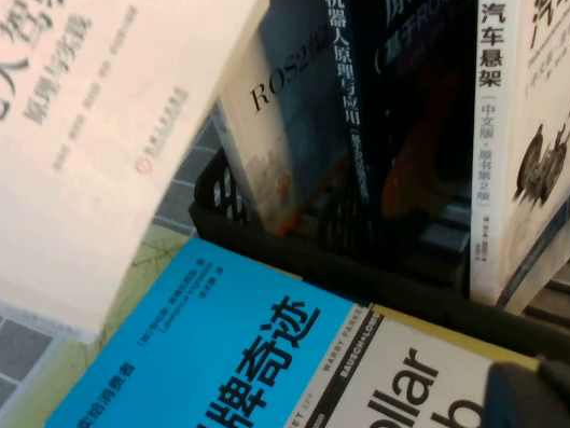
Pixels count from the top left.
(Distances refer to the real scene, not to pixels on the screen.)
Q1. How long would a straight line from pixel (428, 73) to pixel (333, 37) be? Answer in a sentence.
A1. Pixel (333, 37) lies at a distance from pixel (428, 73) of about 0.092 metres.

Q2. How long would a straight line from pixel (111, 381) to pixel (302, 49) be? Answer in a sentence.
A2. Pixel (302, 49) lies at a distance from pixel (111, 381) of about 0.239 metres.

Q3. How long would a straight line from pixel (327, 139) to pixel (258, 160) be? Answer in a sentence.
A3. Pixel (258, 160) lies at a distance from pixel (327, 139) of about 0.081 metres.

Q4. How much farther away does pixel (428, 73) sit than pixel (175, 412)? Answer in a sentence.
A4. Seen from the camera, pixel (428, 73) lies further off than pixel (175, 412) by about 0.068 metres.

